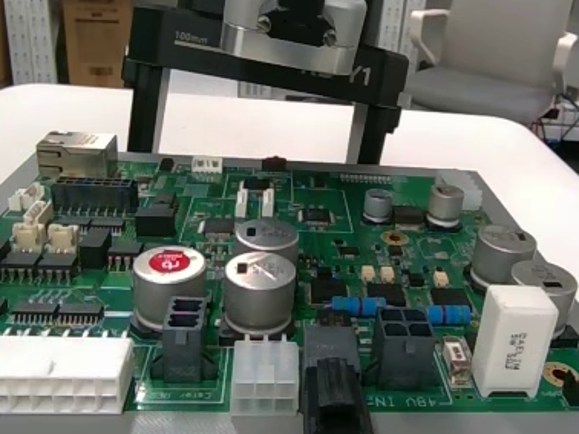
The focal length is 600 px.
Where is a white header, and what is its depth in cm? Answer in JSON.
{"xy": [267, 378], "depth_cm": 12.5}
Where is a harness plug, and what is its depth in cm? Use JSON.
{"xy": [333, 407], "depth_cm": 10.9}
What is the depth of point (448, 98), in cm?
196.6
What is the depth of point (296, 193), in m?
0.228
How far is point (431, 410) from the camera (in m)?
0.133
